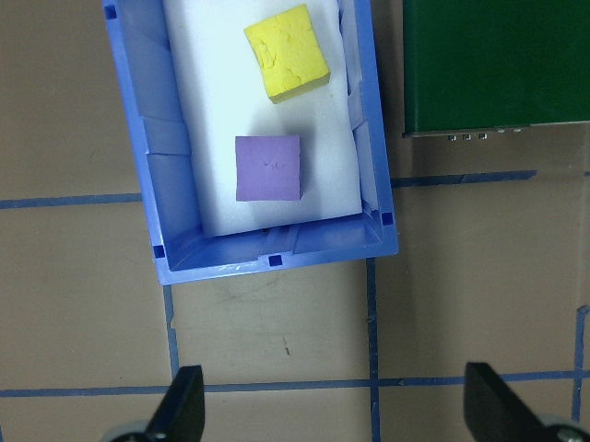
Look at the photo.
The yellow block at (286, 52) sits 14.9 inches from the camera.
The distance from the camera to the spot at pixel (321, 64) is 14.9 inches.
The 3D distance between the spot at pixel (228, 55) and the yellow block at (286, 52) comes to 3.1 inches.
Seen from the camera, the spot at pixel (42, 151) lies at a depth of 19.3 inches.
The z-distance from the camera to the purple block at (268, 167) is 15.2 inches.
